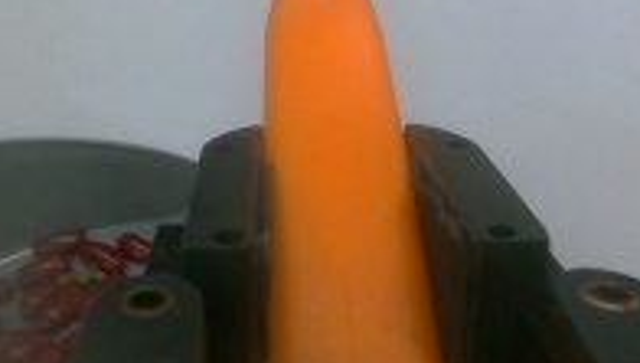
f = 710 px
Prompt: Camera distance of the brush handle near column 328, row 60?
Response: About 13.0 cm.

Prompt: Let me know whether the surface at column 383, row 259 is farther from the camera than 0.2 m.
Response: no

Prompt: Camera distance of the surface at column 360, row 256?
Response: Around 9.2 cm.

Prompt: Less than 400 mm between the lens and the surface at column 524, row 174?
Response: yes

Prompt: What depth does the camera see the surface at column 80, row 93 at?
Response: Its depth is about 27.1 cm.

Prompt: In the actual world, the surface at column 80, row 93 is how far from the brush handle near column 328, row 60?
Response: My estimate is 17.1 cm.

